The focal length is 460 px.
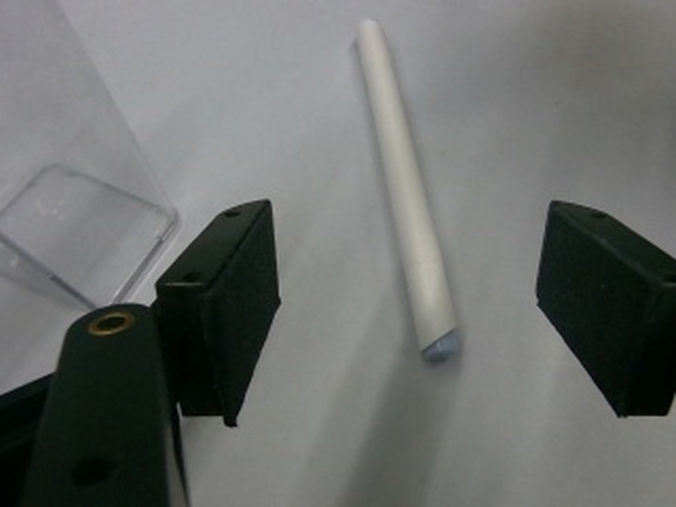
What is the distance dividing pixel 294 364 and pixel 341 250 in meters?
0.04

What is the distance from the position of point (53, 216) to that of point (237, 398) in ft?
0.23

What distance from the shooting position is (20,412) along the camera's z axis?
0.07m

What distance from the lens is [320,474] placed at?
0.415ft

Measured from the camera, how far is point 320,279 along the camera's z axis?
0.505ft

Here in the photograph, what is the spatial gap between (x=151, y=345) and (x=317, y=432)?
7.8cm

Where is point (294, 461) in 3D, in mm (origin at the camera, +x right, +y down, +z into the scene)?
(-12, 58, 128)

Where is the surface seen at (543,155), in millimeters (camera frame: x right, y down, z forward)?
(82, -39, 176)

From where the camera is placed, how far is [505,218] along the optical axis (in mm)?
163

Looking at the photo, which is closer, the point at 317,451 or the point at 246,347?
the point at 246,347

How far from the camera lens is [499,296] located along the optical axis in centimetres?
14.9

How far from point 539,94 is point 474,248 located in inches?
3.37

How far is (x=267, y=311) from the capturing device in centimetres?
9.9

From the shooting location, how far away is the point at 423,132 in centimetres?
18.3

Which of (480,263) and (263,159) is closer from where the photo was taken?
(480,263)

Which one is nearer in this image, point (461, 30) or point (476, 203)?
point (476, 203)

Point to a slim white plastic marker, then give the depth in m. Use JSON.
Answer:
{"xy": [408, 191], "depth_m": 0.156}

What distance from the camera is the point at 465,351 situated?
141 mm
